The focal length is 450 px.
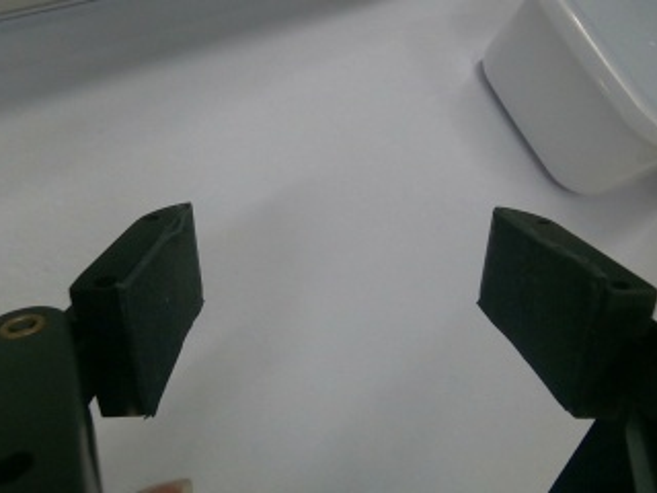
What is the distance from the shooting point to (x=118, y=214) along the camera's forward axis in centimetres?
16.5

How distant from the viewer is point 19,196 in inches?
6.09

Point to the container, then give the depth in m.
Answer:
(625, 83), 0.212 m

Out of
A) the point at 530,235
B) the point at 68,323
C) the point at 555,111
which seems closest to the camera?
the point at 68,323

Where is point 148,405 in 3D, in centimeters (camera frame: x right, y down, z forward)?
(-3.2, 2.8, 7.7)

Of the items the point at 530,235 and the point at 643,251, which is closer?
the point at 530,235

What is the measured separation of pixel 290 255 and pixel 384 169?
0.239 feet

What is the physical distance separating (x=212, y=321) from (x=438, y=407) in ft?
0.316

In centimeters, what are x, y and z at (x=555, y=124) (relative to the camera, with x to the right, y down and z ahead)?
(12.6, -6.8, 25.2)

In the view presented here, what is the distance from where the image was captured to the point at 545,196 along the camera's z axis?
260 millimetres

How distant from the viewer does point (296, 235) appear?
190mm

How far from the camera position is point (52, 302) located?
0.144 m

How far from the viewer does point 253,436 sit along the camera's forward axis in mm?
150

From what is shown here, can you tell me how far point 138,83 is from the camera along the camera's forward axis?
0.634 ft

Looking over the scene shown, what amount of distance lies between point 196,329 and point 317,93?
13.7 cm

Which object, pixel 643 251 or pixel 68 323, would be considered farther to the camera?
pixel 643 251

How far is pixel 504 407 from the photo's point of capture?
0.192m

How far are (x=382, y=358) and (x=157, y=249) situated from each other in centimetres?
12.1
